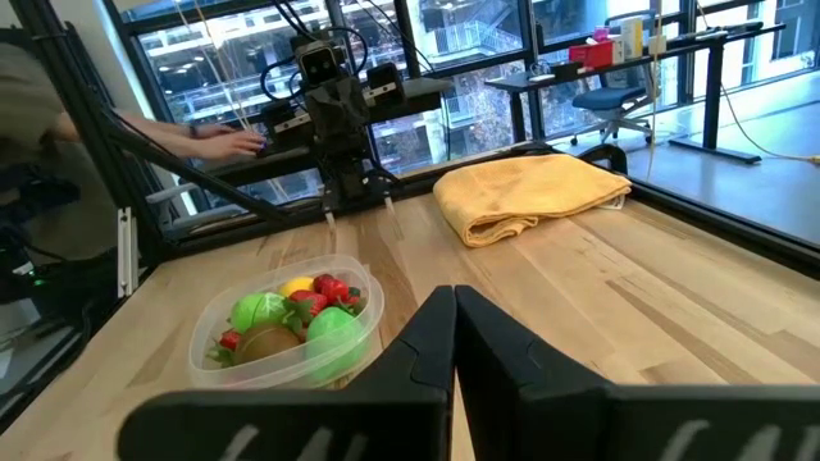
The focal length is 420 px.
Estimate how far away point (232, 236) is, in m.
0.721
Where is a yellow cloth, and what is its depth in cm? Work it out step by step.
Position in the image: (496, 196)
Endpoints: (445, 216), (594, 166)
Apparent size = √((594 - 445)² + (216 - 166)²) = 157 px
Real size ≈ 22.8 cm
Distance = focal length · real size / apparent size = 420 · 22.8 / 157 = 61.0 cm
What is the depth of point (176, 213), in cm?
76.8
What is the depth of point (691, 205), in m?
0.463
